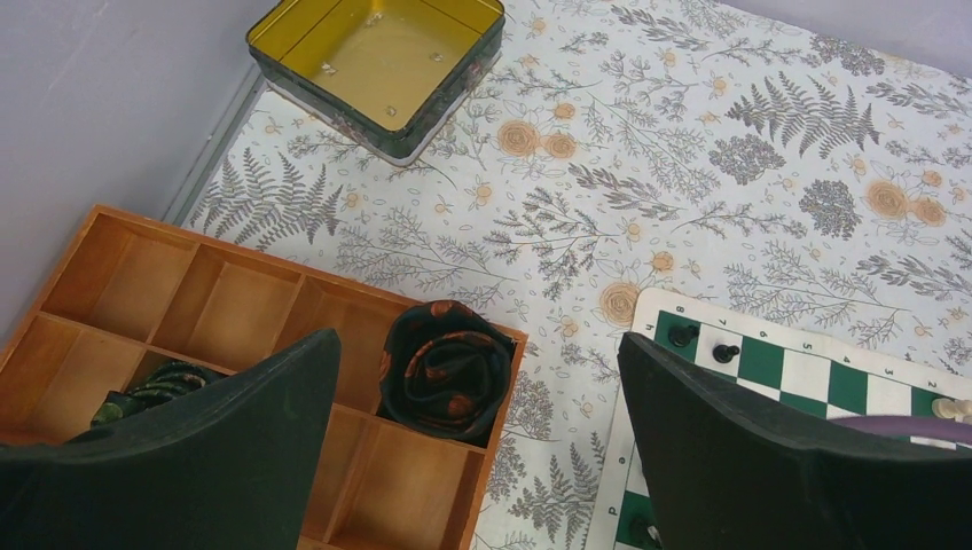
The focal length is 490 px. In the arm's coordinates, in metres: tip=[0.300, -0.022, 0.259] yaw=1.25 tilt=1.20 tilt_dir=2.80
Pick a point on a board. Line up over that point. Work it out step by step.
Board: at (824, 377)
Spot straight below the gripper: (468, 401)
Offset right in the image ≈ 0.299 m
Offset up in the image ≈ 0.023 m
Image right, in the arm's axes = (cos(yaw), sin(yaw)) = (cos(1.25), sin(1.25)) = (0.315, 0.949)
Image up, in the arm's axes = (-sin(yaw), cos(yaw)) = (-0.949, 0.315)
Move = offset right × image right + offset up × image up = 0.299 × (0.315, 0.949) + 0.023 × (-0.949, 0.315) = (0.072, 0.291) m
Target = tip + move = (0.300, -0.022) + (0.072, 0.291) = (0.372, 0.269) m
Distance to move = √(0.072² + 0.291²) = 0.300 m
Lined up before the move (within 0.02 m)? 0.300 ≥ 0.02, so no
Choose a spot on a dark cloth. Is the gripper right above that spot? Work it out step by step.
Dark cloth: at (447, 355)
Spot straight below the gripper: (468, 401)
Offset right in the image ≈ -0.015 m
Offset up in the image ≈ 0.031 m
Image right, in the arm's axes = (cos(yaw), sin(yaw)) = (cos(1.25), sin(1.25)) = (0.315, 0.949)
Image up, in the arm's axes = (-sin(yaw), cos(yaw)) = (-0.949, 0.315)
Move = offset right × image right + offset up × image up = -0.015 × (0.315, 0.949) + 0.031 × (-0.949, 0.315) = (-0.034, -0.004) m
Target = tip + move = (0.300, -0.022) + (-0.034, -0.004) = (0.266, -0.026) m
Distance to move = √((-0.034)² + (-0.004)²) = 0.034 m
Lined up (within 0.02 m)? 0.034 ≥ 0.02, so no
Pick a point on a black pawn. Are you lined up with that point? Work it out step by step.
Black pawn: at (723, 352)
Spot straight below the gripper: (468, 401)
Offset right in the image ≈ 0.211 m
Offset up in the image ≈ 0.044 m
Image right, in the arm's axes = (cos(yaw), sin(yaw)) = (cos(1.25), sin(1.25)) = (0.315, 0.949)
Image up, in the arm's axes = (-sin(yaw), cos(yaw)) = (-0.949, 0.315)
Move = offset right × image right + offset up × image up = 0.211 × (0.315, 0.949) + 0.044 × (-0.949, 0.315) = (0.025, 0.214) m
Target = tip + move = (0.300, -0.022) + (0.025, 0.214) = (0.325, 0.192) m
Distance to move = √(0.025² + 0.214²) = 0.215 m
Lined up (within 0.02 m)? 0.215 ≥ 0.02, so no
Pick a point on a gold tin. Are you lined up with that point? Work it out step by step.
Gold tin: at (379, 62)
Spot straight below the gripper: (468, 401)
Offset right in the image ≈ -0.090 m
Offset up in the image ≈ 0.326 m
Image right, in the arm's axes = (cos(yaw), sin(yaw)) = (cos(1.25), sin(1.25)) = (0.315, 0.949)
Image up, in the arm's axes = (-sin(yaw), cos(yaw)) = (-0.949, 0.315)
Move = offset right × image right + offset up × image up = -0.090 × (0.315, 0.949) + 0.326 × (-0.949, 0.315) = (-0.338, 0.017) m
Target = tip + move = (0.300, -0.022) + (-0.338, 0.017) = (-0.038, -0.005) m
Distance to move = √((-0.338)² + 0.017²) = 0.338 m
Lined up (within 0.02 m)? 0.338 ≥ 0.02, so no
